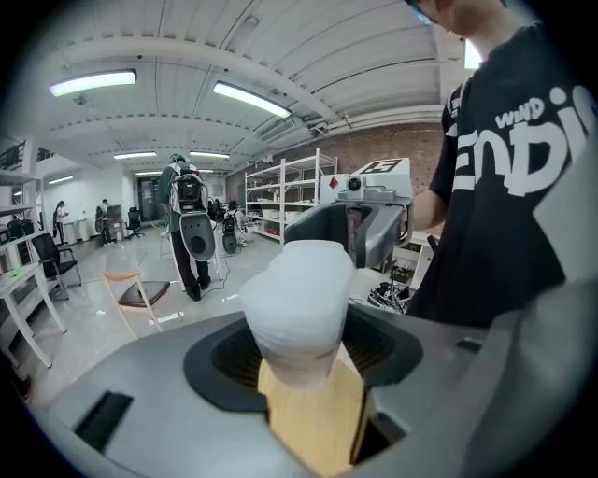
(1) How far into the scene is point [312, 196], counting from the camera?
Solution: 325.2 cm
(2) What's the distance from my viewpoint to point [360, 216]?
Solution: 17.2 cm
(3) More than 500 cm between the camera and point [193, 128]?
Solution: No
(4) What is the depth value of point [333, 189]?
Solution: 222.0 cm
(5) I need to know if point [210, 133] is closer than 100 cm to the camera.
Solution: No
